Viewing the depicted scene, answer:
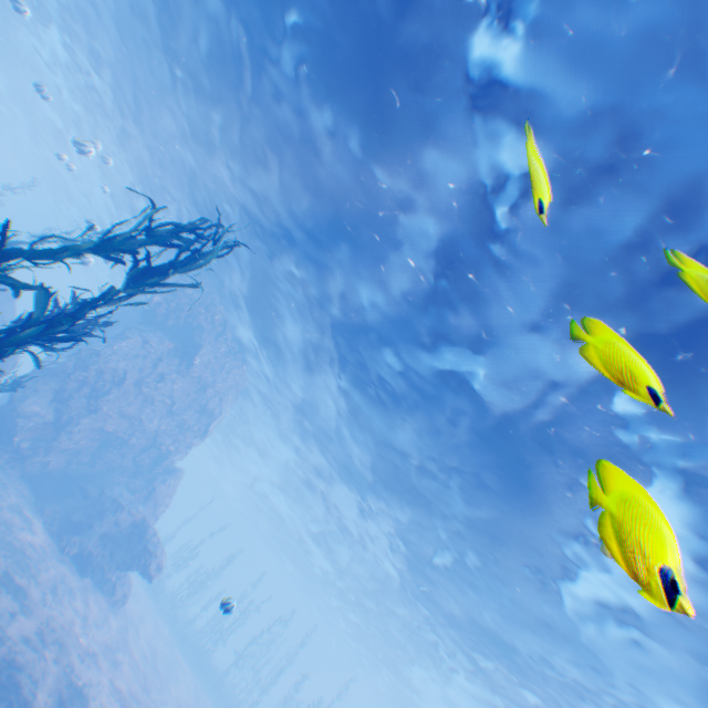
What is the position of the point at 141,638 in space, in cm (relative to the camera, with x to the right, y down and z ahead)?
(-1092, 1461, 1816)

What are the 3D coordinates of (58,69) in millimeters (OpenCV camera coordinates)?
(-20049, -19300, 23984)

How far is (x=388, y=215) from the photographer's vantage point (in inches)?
430

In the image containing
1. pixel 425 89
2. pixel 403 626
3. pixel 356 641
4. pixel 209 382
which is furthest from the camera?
pixel 356 641

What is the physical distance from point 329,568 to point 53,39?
1850 inches

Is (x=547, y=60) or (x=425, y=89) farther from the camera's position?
(x=425, y=89)

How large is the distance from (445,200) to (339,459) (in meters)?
16.8

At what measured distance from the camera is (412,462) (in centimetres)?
1650

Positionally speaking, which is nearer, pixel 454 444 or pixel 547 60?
pixel 547 60

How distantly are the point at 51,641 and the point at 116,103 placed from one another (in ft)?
82.7

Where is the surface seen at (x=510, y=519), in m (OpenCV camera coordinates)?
(6.01, 6.35, 13.59)

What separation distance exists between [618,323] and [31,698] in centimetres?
1539

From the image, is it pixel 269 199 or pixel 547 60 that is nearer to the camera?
pixel 547 60

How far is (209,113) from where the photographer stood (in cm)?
1474

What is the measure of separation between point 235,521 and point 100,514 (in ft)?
202

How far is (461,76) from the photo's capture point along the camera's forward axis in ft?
25.8

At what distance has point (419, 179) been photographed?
9.67m

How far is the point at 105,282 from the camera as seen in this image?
157 feet

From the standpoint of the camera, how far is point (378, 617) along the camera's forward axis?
106 feet

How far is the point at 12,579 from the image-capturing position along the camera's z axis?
10133mm

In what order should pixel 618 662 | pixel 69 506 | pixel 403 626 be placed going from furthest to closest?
pixel 403 626
pixel 69 506
pixel 618 662

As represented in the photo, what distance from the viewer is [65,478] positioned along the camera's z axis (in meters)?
18.1

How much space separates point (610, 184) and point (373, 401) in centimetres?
1163
